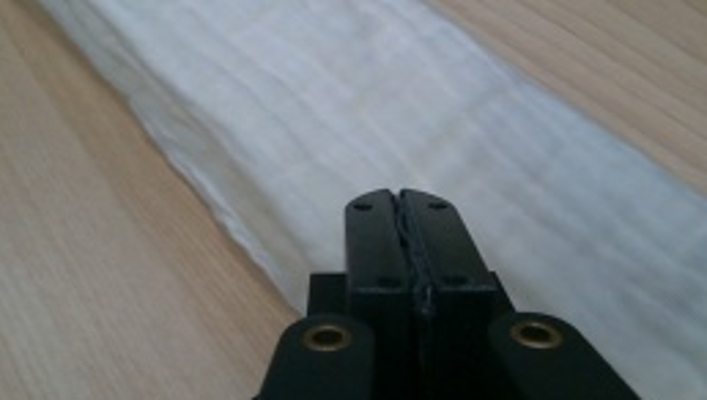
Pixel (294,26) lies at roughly 6.7 inches from the camera.
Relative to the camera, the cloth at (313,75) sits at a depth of 6.3 inches.
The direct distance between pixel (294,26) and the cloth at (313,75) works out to 0.7 inches.
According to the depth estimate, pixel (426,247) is 3.3 inches from the camera.
